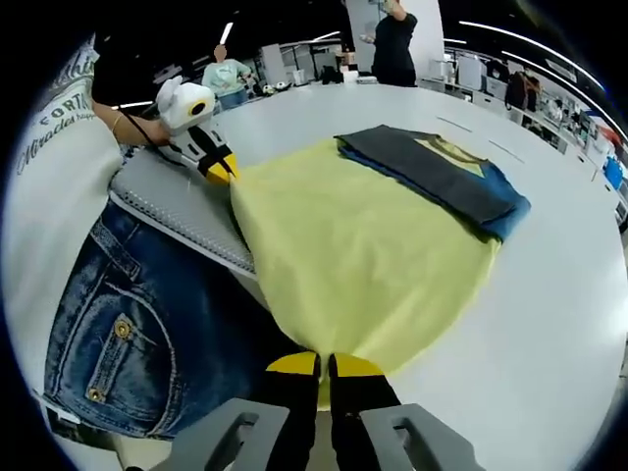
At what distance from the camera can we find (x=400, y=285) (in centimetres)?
14.9

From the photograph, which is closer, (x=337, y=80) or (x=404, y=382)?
(x=404, y=382)

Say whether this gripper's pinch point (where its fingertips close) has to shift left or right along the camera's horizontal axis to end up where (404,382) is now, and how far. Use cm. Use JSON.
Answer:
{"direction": "right", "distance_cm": 4.7}

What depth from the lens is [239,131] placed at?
0.575 meters

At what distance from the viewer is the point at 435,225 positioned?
18.9cm

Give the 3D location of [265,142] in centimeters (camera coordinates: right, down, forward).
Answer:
(-13.5, -26.5, 43.4)

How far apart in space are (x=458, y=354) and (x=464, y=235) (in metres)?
0.125

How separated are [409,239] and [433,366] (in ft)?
0.368

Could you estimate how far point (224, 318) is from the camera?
14.7 centimetres

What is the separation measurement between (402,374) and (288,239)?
0.469ft

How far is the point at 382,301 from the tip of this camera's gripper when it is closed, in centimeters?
4.0

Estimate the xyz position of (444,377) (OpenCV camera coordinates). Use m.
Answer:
(0.088, 0.089, 0.111)

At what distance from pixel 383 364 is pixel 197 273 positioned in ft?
0.491

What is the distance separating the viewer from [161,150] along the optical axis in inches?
8.92

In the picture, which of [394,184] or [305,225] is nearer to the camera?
[305,225]

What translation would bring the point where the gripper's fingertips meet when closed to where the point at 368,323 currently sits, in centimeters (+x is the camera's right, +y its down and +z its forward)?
(2.0, -0.9, 0.3)

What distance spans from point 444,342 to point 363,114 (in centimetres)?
57.9

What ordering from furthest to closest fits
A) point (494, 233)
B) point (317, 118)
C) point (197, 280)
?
point (317, 118)
point (494, 233)
point (197, 280)

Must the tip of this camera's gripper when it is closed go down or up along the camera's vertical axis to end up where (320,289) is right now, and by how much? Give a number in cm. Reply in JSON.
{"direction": "up", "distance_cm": 2.8}

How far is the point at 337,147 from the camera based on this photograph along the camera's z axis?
0.323 meters

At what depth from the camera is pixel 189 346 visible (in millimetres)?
104

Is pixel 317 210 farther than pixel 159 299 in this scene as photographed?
Yes

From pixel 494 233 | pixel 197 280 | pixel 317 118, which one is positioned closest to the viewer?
pixel 197 280

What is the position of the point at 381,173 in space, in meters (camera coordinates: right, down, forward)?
(0.083, -0.111, 0.265)

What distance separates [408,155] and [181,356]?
363 millimetres

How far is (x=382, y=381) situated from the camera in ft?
0.241

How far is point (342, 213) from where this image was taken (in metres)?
0.209
